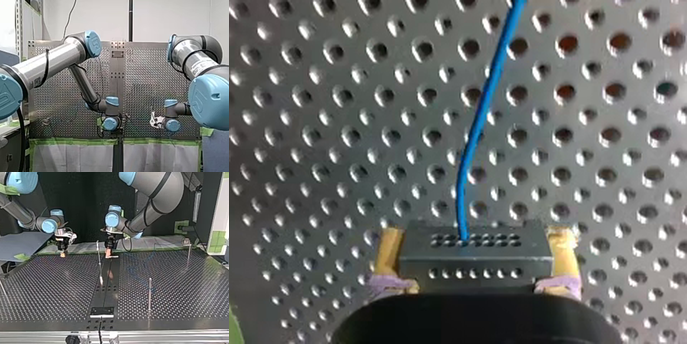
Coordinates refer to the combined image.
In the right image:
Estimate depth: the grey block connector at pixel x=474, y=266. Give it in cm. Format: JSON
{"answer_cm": 9.7}
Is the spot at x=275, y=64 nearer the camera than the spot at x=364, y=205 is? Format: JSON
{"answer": true}
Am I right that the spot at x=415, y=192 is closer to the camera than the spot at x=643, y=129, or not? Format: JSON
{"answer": false}
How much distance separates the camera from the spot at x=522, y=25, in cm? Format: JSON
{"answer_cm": 17.0}
